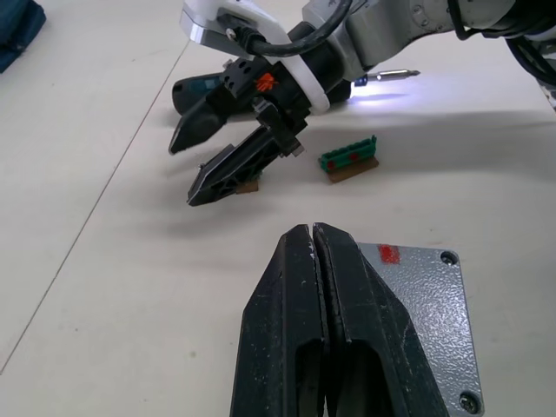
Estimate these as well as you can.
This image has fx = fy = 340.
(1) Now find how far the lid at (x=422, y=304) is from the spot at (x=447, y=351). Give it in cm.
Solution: roughly 2.0 cm
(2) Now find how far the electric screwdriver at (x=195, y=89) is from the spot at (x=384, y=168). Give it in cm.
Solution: roughly 19.7 cm
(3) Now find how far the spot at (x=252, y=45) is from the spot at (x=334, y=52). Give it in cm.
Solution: roughly 7.8 cm
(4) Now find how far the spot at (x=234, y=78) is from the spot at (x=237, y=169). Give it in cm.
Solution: roughly 6.3 cm
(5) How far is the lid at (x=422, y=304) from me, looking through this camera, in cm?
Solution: roughly 14.2 cm
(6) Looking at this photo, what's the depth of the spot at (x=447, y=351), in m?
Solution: roughly 0.129 m
